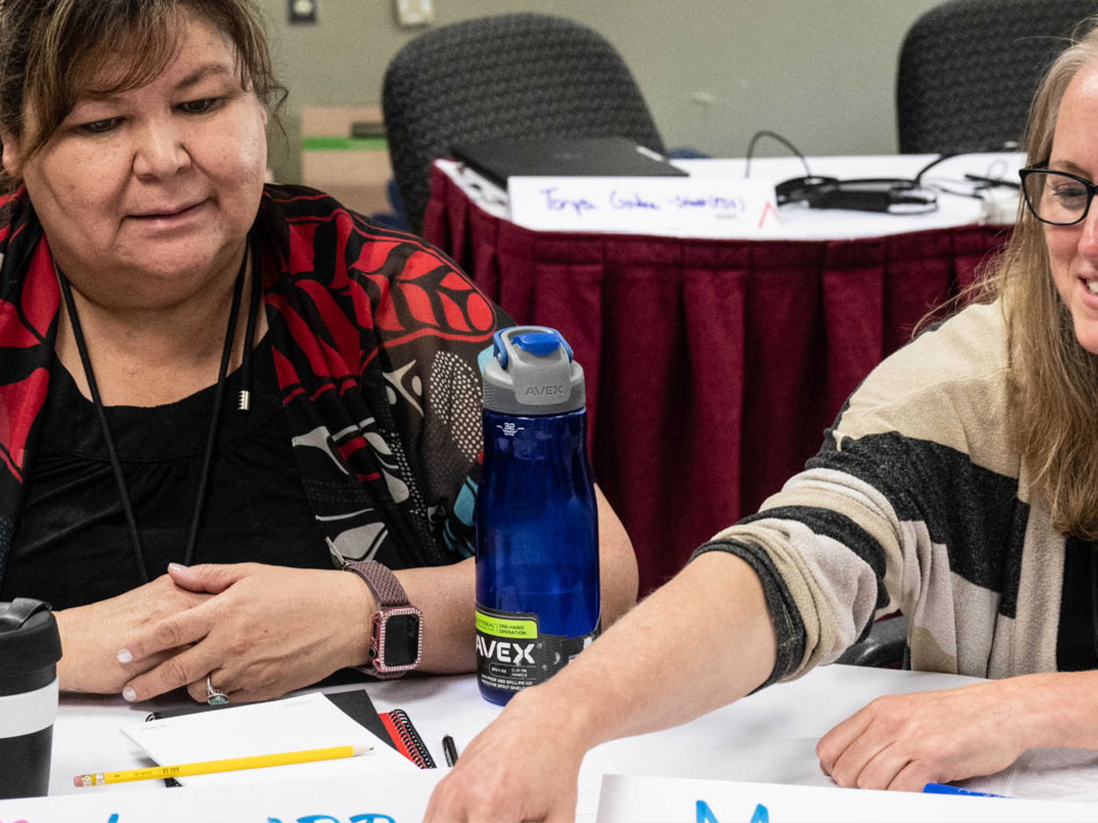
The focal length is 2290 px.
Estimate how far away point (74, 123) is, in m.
1.751
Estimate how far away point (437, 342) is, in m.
1.820
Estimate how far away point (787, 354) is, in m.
2.477
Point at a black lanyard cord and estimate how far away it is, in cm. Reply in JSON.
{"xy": [212, 418], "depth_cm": 181.1}
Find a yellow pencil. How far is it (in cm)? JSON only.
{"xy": [221, 766], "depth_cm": 139.9}
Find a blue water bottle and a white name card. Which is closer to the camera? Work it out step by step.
Blue water bottle: at (535, 517), depth ≈ 151.4 cm
White name card: at (643, 205), depth ≈ 250.2 cm
Comparison: 151.4 < 250.2
Closer to the camera: blue water bottle
